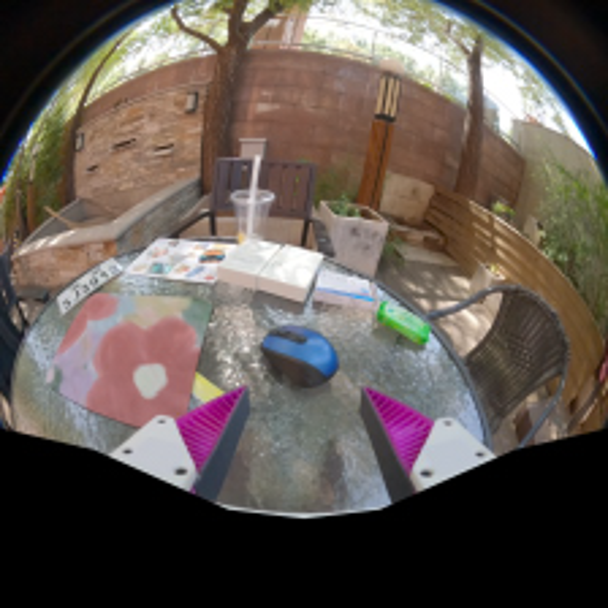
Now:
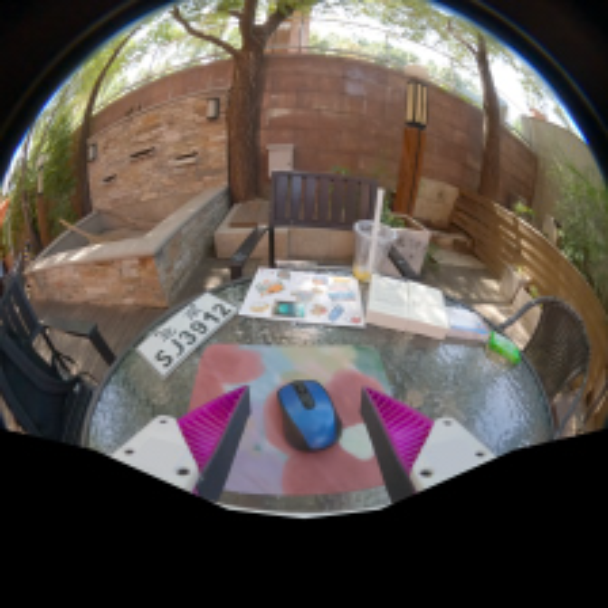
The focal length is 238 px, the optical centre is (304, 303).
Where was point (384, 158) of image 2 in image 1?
[357, 154]
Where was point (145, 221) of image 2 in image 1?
[120, 209]
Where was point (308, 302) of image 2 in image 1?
[177, 263]
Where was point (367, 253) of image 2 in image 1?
[243, 218]
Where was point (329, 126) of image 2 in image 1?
[304, 120]
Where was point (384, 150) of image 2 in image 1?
[357, 146]
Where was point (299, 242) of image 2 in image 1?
hidden
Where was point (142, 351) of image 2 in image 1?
[58, 299]
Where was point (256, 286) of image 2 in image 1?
[148, 252]
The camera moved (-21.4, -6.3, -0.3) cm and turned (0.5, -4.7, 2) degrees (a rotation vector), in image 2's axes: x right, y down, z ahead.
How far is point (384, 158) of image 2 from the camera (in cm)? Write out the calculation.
Match in image 1: (357, 154)
Lens distortion: too large to triangulate
Depth ≈ 265.5 cm
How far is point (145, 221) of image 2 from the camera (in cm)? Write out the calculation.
Match in image 1: (120, 209)
Lens distortion: too large to triangulate
Depth ≈ 273.8 cm
